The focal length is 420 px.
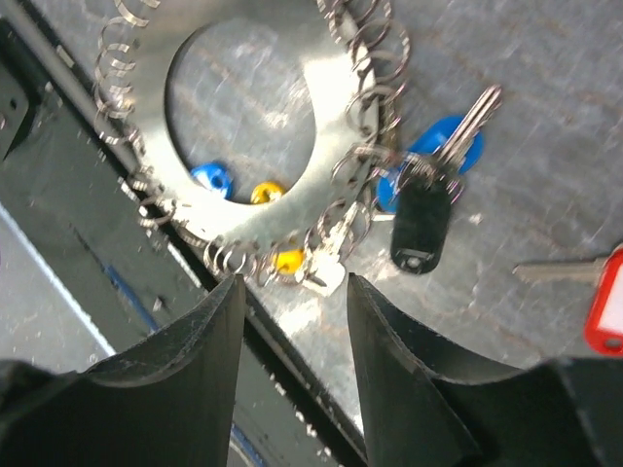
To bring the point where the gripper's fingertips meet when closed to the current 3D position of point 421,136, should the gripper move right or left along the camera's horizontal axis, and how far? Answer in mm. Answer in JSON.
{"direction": "right", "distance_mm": 51}

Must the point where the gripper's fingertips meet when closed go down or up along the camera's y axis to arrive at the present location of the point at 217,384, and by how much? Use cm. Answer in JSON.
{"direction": "down", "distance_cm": 1.7}

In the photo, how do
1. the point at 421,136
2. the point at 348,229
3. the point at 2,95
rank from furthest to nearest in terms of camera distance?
the point at 2,95 > the point at 348,229 > the point at 421,136

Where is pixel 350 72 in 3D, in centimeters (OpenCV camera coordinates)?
(1.6, -6.7, 17.4)

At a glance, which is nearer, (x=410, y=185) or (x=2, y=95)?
(x=410, y=185)

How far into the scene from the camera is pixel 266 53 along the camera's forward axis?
0.615ft

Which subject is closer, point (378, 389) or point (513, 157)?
point (378, 389)

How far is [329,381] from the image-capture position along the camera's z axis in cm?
24.0

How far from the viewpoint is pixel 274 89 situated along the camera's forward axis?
0.632ft

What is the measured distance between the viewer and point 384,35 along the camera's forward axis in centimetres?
16.5

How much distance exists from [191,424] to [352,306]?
71 mm

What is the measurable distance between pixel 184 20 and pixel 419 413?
0.202 m

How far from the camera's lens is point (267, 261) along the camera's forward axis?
0.226 meters

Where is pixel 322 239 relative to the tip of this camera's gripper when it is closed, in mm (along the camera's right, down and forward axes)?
(11, -15, 59)

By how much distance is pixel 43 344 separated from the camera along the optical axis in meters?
0.352

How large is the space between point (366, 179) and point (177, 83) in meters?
0.109

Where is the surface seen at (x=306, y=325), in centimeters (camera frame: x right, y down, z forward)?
(-0.3, 5.1, 23.3)

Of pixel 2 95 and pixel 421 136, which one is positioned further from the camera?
pixel 2 95

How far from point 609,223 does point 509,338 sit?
0.063 m

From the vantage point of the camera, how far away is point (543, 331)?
0.594 feet

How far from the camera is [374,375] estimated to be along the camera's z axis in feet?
0.315

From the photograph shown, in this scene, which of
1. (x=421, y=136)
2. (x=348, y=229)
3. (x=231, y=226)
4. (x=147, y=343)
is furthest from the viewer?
(x=231, y=226)

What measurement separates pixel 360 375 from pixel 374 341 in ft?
0.097

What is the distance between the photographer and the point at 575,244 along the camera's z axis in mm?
164

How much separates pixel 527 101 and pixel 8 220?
34.8 cm

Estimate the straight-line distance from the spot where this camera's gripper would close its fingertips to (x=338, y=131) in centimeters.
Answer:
7.4

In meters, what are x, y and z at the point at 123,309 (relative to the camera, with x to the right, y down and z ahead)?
(-0.131, 0.053, 0.288)
